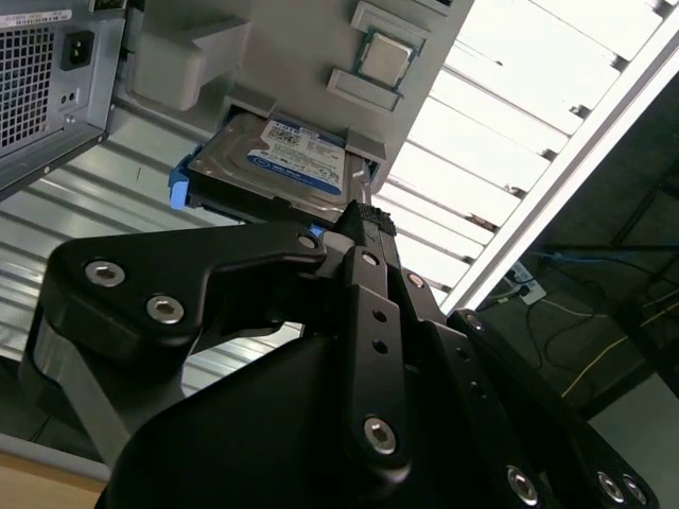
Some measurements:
A straight line from the small grey chip near (381, 58) to the disk near (280, 158) would be 4.6 inches long.
From point (599, 181) to point (240, 170) it is 50.3 inches.
The estimated depth of the disk near (280, 158) from the camera is 10.2 inches.
The camera's distance to the small grey chip near (381, 58) comes out to 12.1 inches.
The camera's distance to point (319, 17) comes out to 11.9 inches.
Of point (240, 170) and point (599, 181), the one sitting further away is point (599, 181).
In the real scene, point (297, 410) and point (27, 179) are separated by 11.4 inches, point to point.
In this photo, of point (297, 410) and point (450, 248), the one closer to the camera is point (297, 410).
